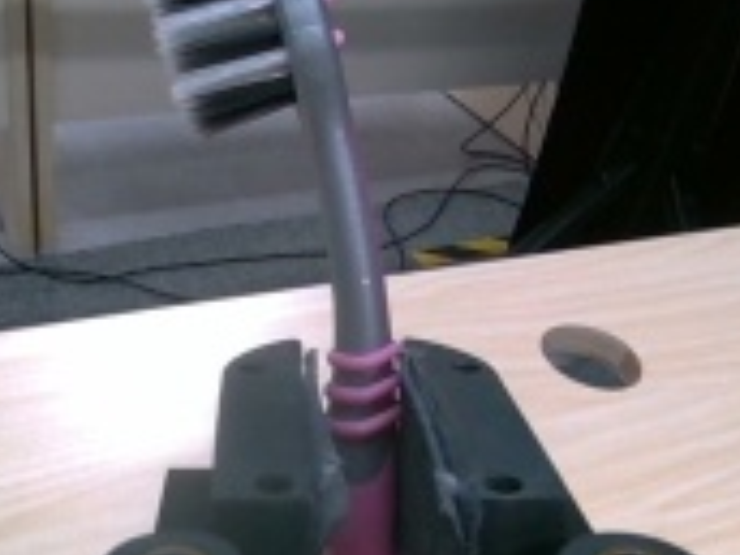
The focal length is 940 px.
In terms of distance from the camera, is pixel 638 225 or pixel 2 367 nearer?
pixel 2 367

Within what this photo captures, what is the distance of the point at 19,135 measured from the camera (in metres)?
1.416

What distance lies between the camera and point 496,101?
2.169 m

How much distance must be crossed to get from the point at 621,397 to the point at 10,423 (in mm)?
271

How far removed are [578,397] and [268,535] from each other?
0.376 metres

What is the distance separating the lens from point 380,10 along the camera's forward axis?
165.2cm

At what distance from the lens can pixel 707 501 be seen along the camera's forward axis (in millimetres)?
393

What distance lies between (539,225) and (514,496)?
59.34 inches

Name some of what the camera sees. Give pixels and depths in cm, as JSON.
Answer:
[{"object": "toothbrush", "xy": [363, 471], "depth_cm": 9.5}]

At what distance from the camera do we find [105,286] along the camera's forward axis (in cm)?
153.5

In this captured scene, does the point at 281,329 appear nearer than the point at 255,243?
Yes

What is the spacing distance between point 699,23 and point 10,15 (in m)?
0.957

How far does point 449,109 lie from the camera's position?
2163 millimetres

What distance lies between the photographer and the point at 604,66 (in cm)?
148.8

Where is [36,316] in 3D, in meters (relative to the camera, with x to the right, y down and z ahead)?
(-0.530, 0.060, 1.438)

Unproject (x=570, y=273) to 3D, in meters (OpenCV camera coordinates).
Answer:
(0.107, -0.001, 0.526)

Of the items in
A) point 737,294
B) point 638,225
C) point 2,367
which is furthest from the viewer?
point 638,225

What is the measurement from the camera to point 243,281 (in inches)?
63.62
